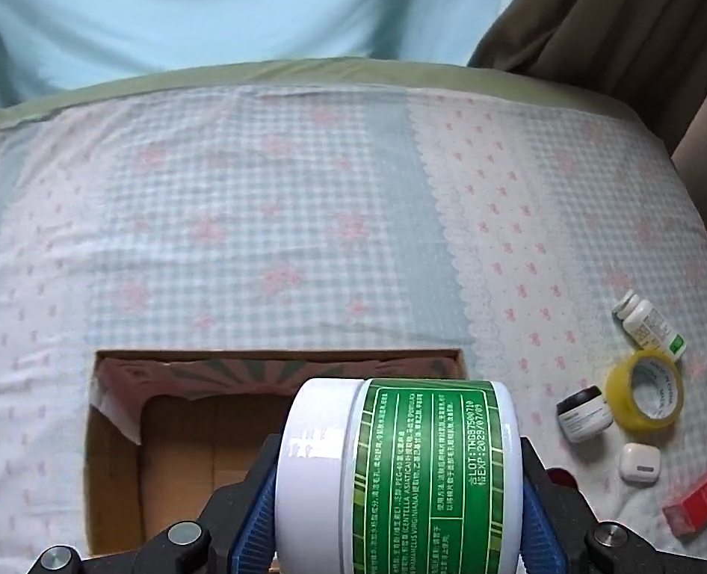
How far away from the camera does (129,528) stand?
1.082 ft

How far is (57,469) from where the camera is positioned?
14.80 inches

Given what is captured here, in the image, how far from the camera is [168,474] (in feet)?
1.275

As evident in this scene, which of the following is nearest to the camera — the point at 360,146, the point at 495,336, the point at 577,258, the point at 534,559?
the point at 534,559

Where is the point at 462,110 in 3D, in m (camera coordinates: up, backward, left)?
(0.277, -0.666, -0.164)

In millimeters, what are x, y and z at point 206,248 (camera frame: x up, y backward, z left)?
(46, -513, 170)

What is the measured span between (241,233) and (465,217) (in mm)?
277

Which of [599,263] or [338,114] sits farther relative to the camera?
[338,114]

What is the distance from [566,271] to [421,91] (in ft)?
1.175

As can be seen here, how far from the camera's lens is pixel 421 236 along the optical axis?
54.6 cm

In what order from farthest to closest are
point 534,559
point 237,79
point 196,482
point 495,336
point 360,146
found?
point 237,79
point 360,146
point 495,336
point 196,482
point 534,559

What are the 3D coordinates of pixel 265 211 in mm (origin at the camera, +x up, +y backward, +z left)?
(92, -545, 106)

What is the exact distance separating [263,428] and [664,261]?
59.5cm

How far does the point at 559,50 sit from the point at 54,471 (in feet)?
3.228

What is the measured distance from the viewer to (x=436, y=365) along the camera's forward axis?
1.297 feet

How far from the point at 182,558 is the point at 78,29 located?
1050 mm

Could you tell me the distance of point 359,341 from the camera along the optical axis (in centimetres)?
47.5

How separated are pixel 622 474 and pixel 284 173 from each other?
547 millimetres

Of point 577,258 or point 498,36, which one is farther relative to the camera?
point 498,36

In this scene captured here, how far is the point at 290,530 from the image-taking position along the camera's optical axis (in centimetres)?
8.8

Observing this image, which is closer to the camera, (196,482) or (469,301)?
(196,482)

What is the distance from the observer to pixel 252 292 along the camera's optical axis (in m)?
0.492

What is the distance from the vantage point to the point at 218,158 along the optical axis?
0.579 m
